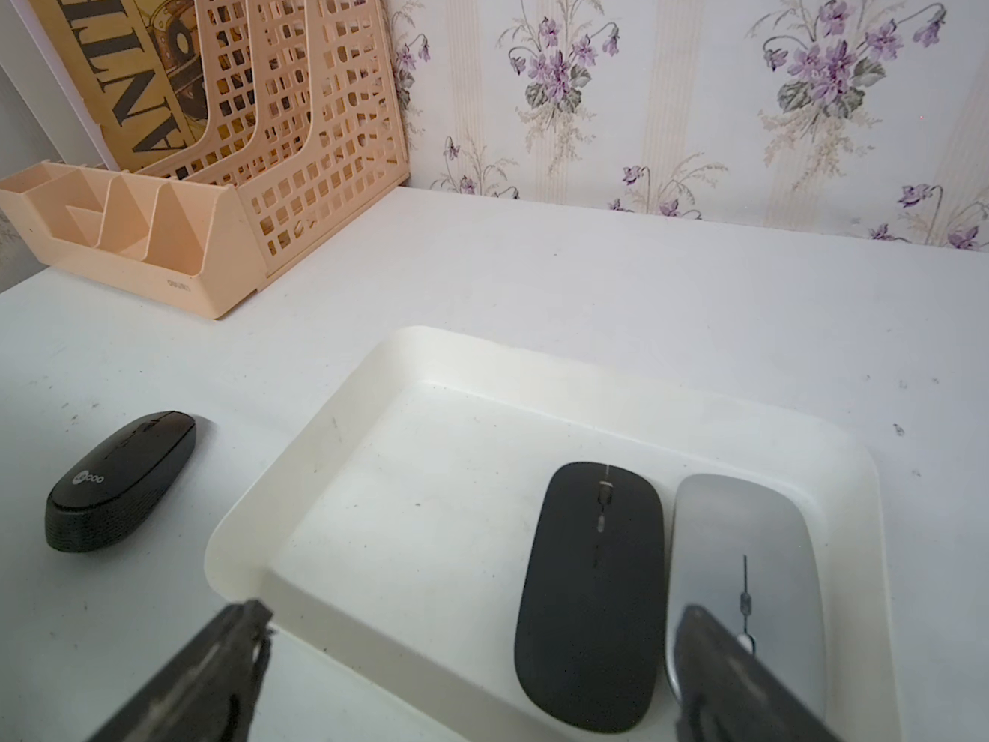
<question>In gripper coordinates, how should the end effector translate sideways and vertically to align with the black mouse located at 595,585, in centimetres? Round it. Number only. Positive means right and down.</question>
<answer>[6, 10]</answer>
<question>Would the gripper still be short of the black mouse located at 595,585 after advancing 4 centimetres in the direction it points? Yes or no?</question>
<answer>yes</answer>
